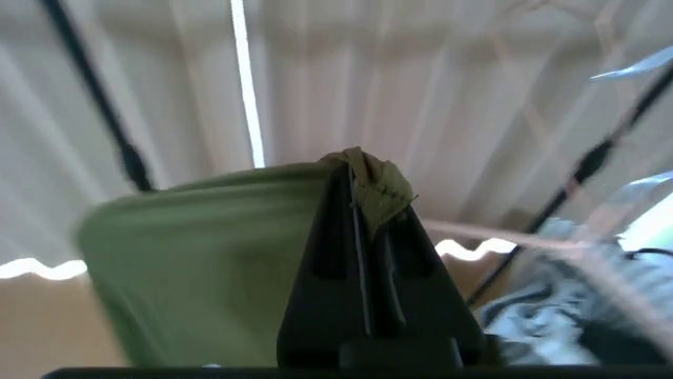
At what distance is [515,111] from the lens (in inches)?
34.61

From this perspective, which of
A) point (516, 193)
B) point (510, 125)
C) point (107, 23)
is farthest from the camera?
point (516, 193)

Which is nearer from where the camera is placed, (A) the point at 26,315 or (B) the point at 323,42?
(B) the point at 323,42

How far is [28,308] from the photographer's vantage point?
1154mm

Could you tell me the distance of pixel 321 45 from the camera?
0.694 meters

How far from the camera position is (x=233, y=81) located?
73.0cm

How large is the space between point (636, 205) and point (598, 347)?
73.9 centimetres

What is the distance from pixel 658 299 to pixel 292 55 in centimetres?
114.8

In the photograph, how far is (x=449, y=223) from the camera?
1.261 meters

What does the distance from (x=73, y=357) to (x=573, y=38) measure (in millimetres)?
1647

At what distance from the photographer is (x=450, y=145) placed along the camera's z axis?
3.136 ft

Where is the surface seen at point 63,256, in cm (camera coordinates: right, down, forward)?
(-90.4, 23.1, 114.6)

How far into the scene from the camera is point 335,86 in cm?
77.2

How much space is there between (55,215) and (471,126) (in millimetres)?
1207

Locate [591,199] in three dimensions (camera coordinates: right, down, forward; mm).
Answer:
(940, 41, 1210)

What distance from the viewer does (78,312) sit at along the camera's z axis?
1.162 m

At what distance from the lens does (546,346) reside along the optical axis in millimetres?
814

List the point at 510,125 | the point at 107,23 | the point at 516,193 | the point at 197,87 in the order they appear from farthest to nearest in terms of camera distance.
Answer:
the point at 516,193
the point at 510,125
the point at 197,87
the point at 107,23

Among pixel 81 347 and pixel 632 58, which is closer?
pixel 632 58

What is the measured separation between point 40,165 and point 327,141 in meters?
0.724

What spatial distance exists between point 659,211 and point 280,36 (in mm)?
1426

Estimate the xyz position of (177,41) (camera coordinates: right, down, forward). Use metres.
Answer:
(-0.292, -0.279, 0.646)

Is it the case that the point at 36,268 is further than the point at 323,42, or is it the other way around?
the point at 36,268
